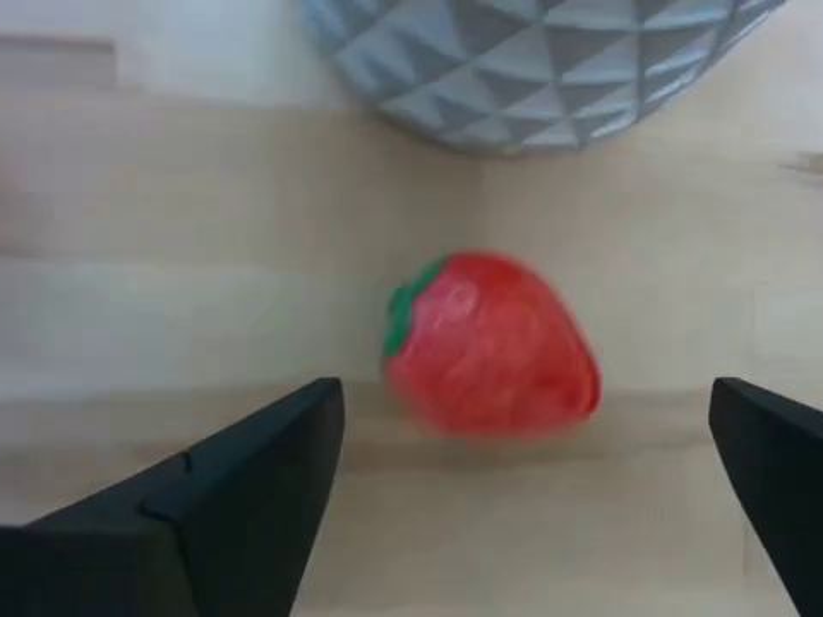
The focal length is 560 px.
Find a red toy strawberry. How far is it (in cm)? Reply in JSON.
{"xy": [492, 364], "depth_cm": 11.4}
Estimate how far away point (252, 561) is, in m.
0.071
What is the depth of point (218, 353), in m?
0.142
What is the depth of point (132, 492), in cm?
6.1
